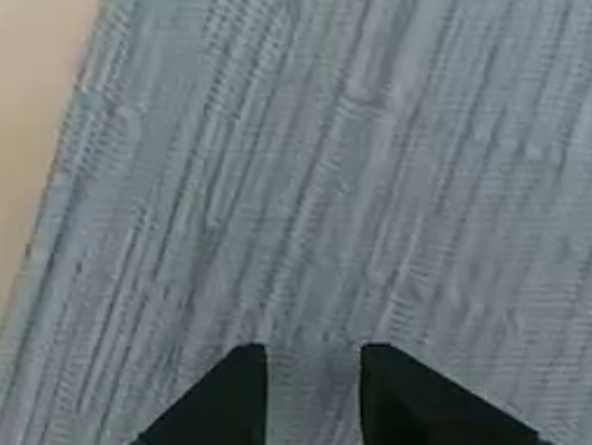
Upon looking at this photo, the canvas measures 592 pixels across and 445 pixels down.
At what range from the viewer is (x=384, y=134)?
0.379 ft

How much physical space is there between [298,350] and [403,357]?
0.019 metres

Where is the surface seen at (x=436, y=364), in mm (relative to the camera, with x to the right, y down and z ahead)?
(22, 22, 118)

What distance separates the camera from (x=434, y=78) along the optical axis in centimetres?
11.7

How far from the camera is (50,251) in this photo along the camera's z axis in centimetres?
10.8

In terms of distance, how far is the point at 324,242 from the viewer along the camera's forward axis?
0.115m

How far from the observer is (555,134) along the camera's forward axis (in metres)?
0.120

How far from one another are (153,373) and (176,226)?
0.022m

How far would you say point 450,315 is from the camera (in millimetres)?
119

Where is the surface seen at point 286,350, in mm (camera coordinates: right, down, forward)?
(-2, 19, 114)

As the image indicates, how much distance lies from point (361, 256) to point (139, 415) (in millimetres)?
41

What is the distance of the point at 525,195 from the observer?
0.120m

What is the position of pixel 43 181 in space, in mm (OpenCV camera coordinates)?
(-37, -6, 107)

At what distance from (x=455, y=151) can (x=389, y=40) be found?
1.9cm

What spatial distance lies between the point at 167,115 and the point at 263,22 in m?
0.020

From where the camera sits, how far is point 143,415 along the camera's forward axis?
111mm

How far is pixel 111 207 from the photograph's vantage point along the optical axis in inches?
4.29

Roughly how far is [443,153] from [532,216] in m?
0.017
